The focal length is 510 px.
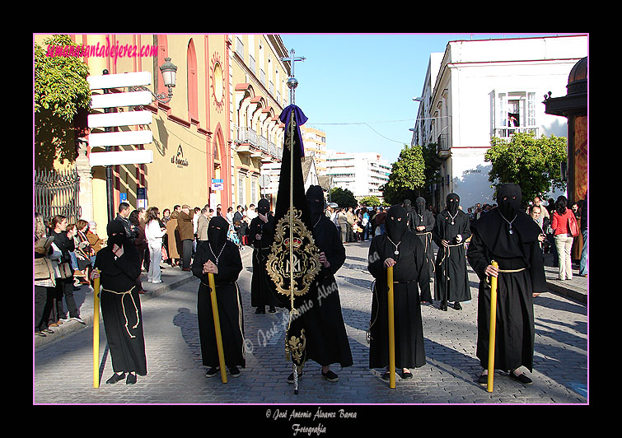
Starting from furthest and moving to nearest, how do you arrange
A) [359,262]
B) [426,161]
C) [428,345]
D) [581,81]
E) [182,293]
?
1. [426,161]
2. [359,262]
3. [581,81]
4. [182,293]
5. [428,345]

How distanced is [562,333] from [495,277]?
2.92 m

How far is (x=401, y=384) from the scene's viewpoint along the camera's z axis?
5.30 m

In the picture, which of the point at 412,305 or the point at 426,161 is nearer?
the point at 412,305

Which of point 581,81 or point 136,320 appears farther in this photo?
point 581,81

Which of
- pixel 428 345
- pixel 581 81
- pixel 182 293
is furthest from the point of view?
pixel 581 81

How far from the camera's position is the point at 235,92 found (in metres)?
29.6

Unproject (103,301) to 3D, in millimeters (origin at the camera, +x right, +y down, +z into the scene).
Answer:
(-2277, 908, 5543)

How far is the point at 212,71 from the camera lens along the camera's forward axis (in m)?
25.1

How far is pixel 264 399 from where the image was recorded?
16.2 ft

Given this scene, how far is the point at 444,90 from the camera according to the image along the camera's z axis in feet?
118

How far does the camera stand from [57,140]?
12.5 meters

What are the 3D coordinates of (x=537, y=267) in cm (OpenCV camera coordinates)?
(236, 50, 526)

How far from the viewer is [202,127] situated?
23.8 meters

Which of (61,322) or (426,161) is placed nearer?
(61,322)

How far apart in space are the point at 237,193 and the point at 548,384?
87.8ft

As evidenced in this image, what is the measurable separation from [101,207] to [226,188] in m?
14.5

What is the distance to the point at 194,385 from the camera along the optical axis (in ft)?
17.6

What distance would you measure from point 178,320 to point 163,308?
1330mm

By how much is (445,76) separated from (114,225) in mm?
32993

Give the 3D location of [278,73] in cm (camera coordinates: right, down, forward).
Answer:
(-285, -1288, 4478)

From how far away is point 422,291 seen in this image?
595cm

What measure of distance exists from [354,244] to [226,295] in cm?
2113
